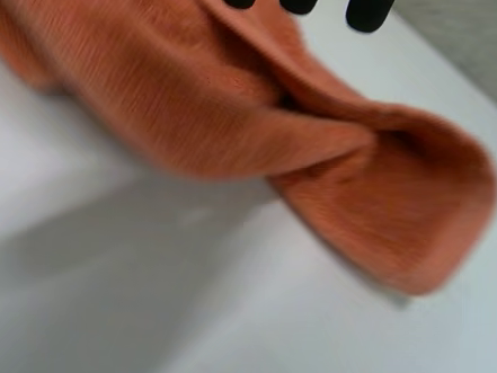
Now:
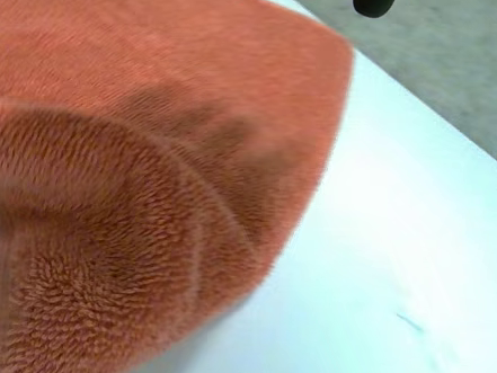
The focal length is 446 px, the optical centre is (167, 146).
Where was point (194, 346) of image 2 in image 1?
[285, 252]
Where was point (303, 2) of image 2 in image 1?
out of view
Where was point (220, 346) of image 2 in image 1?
[301, 255]
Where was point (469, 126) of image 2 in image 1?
out of view
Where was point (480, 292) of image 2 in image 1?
out of view
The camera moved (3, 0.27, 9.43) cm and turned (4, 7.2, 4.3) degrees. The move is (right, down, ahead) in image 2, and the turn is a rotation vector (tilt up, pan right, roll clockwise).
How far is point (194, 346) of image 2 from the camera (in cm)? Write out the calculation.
Same point in image 1: (285, 252)
Lens distortion: small
With the camera's turn undone = (285, 252) rotated by (-4, -7.2, -4.3) degrees = (237, 275)
Parallax in y = 275 - 346 = -71 px
Pixels from centre = 275 - 146 = 129 px
Depth = (focal length * move down - pixels from centre * move ahead) / parallax = (446 * 0.27 - 129 * 9.43) / (-71) = (120.42 - 1216.47) / (-71) = -1096.05 / (-71) = 15.4 cm
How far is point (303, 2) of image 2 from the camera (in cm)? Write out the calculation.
Same point in image 1: out of view, so can't triangulate
Estimated depth ≈ 58.6 cm
